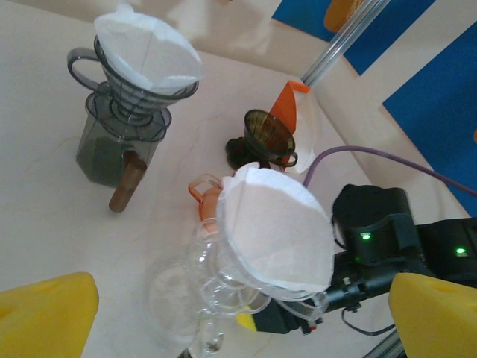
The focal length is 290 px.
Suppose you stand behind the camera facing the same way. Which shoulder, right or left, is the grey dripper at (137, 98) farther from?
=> right
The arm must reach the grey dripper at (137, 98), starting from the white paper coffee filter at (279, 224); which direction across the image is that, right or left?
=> left
